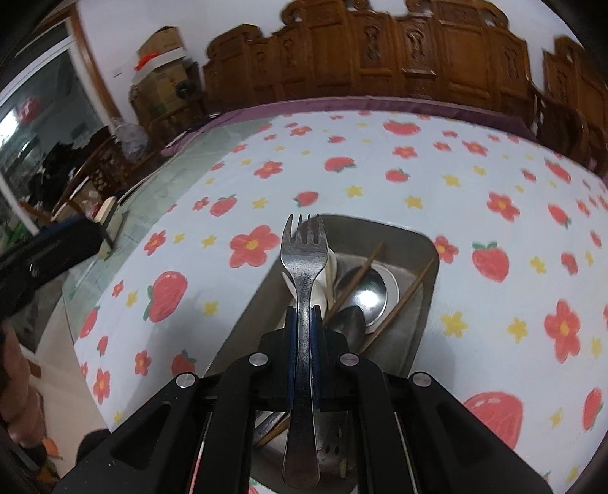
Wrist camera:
The spot at pixel (163, 336) has a depth from the camera of 23.4 cm.
The scene depth at the spot at pixel (284, 199) is 33.1 cm.
The camera is separated from the spot at pixel (159, 171) by 63.2 cm.
The camera is separated from the spot at pixel (453, 235) by 22.2 cm.
Relative to the camera, the spot at pixel (358, 323) sits at a depth of 15.2 cm.
Comparing how far the spot at pixel (353, 186) and the spot at pixel (369, 264) are from the camera, the nearer is the spot at pixel (369, 264).
Measured in 3D, the distance from the spot at pixel (163, 336) to the spot at pixel (353, 186) is 31.8 cm.
As the crow flies, the spot at pixel (159, 171) to the spot at pixel (369, 264) is 74.6 cm.
